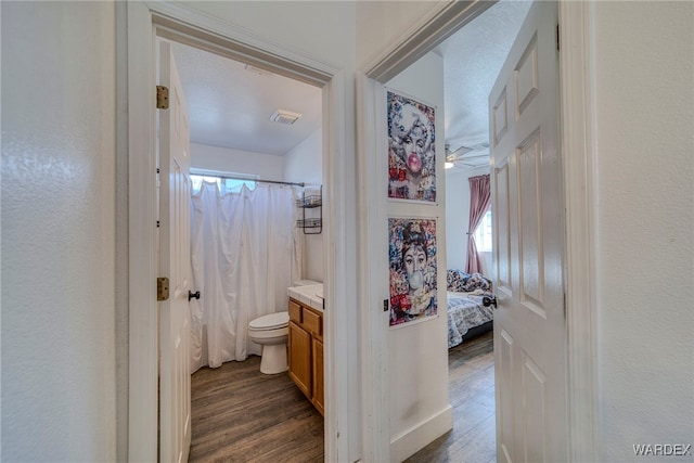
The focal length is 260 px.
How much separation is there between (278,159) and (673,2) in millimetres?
3705

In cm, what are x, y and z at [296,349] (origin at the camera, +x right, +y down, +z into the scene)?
(-40, 94, 203)

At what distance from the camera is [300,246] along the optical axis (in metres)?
3.19

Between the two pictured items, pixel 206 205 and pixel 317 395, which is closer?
pixel 317 395

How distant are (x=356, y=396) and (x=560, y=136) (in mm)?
1293

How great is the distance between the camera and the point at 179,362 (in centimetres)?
121

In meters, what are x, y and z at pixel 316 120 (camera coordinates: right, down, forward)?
(-0.32, -1.16, 2.68)

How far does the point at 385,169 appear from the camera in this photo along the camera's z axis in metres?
1.31

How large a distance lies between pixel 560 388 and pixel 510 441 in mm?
656

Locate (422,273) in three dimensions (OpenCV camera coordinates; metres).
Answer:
(0.46, 0.26, 1.56)

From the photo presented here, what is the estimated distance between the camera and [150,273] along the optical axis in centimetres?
85

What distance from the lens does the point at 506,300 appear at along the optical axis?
1159 millimetres

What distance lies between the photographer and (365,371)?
122 centimetres

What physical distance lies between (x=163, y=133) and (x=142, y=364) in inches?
33.3

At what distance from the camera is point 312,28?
1187 millimetres

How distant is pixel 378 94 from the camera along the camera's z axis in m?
1.26

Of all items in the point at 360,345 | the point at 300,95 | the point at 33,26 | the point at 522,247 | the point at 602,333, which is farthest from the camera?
the point at 300,95

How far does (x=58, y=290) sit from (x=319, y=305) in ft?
4.33

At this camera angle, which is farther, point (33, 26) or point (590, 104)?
point (590, 104)

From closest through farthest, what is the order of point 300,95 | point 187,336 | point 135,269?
point 135,269, point 187,336, point 300,95

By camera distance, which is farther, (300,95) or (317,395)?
(300,95)

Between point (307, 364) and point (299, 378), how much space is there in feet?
0.68

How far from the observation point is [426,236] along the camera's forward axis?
1589 mm
